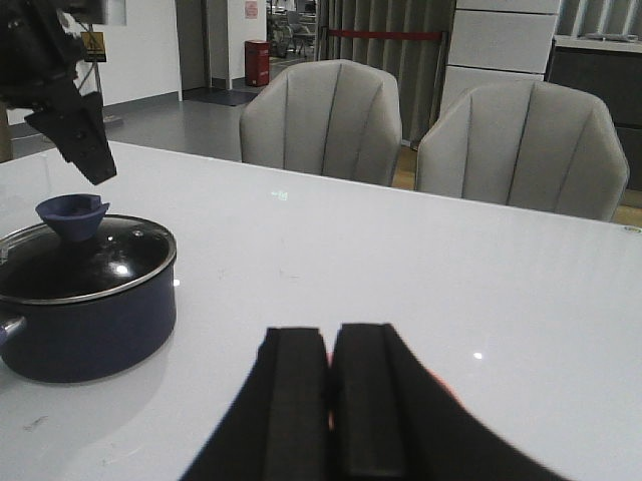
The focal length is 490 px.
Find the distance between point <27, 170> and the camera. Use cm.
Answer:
Somewhere near 92.8 centimetres.
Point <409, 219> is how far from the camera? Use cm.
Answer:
Around 80.6 centimetres.
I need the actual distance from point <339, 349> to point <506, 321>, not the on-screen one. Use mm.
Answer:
Straight line: 506 millimetres.
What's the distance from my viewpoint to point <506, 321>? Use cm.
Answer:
56.0 centimetres, roughly.
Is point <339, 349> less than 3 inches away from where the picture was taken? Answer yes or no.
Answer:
no
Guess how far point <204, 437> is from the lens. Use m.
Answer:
0.394 metres from the camera.
